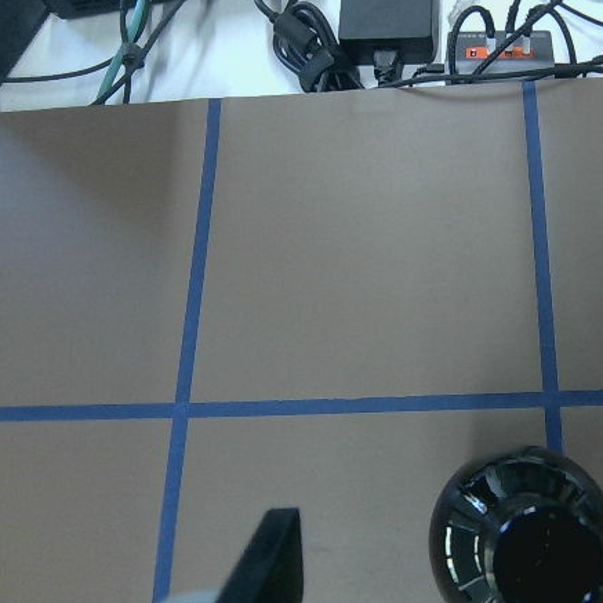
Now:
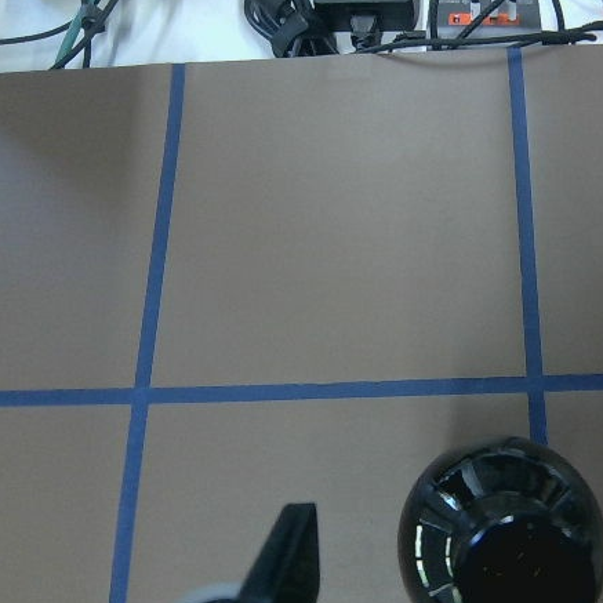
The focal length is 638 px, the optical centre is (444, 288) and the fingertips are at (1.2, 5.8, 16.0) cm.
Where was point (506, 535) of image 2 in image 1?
[530, 525]
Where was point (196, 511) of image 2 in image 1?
[233, 519]
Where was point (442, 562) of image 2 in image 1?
[471, 559]
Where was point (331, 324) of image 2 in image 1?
[358, 343]
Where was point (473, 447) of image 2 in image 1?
[496, 456]
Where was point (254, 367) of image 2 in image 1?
[287, 384]
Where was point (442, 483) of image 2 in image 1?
[468, 488]
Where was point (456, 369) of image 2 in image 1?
[476, 385]
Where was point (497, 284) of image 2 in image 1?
[514, 305]
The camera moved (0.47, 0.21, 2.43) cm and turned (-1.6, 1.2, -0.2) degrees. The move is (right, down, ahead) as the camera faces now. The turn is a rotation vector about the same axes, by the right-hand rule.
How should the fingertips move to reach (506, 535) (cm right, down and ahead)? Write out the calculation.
Match in image 1: (530, 525)
Lens distortion: small
With the camera's turn undone = (530, 525) rotated by (1.6, -1.2, 0.2) degrees = (515, 505)
Parallax in y = 505 − 535 = -30 px
Pixels from centre = 505 − 288 = 217 px
Depth = (focal length × move down − pixels from centre × move ahead) ÷ parallax = (638 × 0.21 − 217 × 2.43) ÷ (-30) = (133.98 − 527.31) ÷ (-30) = -393.33 ÷ (-30) = 13.1 cm
Right of the camera = (x − centre x) × depth ÷ focal length = (506 − 444) × 13.1 ÷ 638 = 1.3 cm
Down from the camera = (y − centre y) × depth ÷ focal length = (535 − 288) × 13.1 ÷ 638 = 5.1 cm
From the fingertips = (right, down, depth) − fingertips = (1.3, 5.1, 13.1) − (1.2, 5.8, 16.0) = (0.1, -0.7, -2.9) cm
Would closing now pinch that exact spot? maybe
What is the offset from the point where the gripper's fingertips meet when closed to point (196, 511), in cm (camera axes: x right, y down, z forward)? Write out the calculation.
Match in image 1: (233, 519)
Lens distortion: small
With the camera's turn undone = (233, 519) rotated by (1.6, -1.2, 0.2) degrees = (219, 500)
Parallax in x = 219 − 196 = 23 px
Pixels from centre = 219 − 444 = -225 px
Depth = (focal length × move right − pixels from centre × move ahead) ÷ parallax = (638 × 0.47 − (-225) × 2.43) ÷ 23 = (299.86 − (-546.75)) ÷ 23 = 846.61 ÷ 23 = 36.8 cm
Right of the camera = (x − centre x) × depth ÷ focal length = (196 − 444) × 36.8 ÷ 638 = -14.3 cm
Down from the camera = (y − centre y) × depth ÷ focal length = (511 − 288) × 36.8 ÷ 638 = 12.9 cm
From the fingertips = (right, down, depth) − fingertips = (-14.3, 12.9, 36.8) − (1.2, 5.8, 16.0) = (-15.5, 7.1, 20.8) cm
Would closing now pinch that exact spot? no
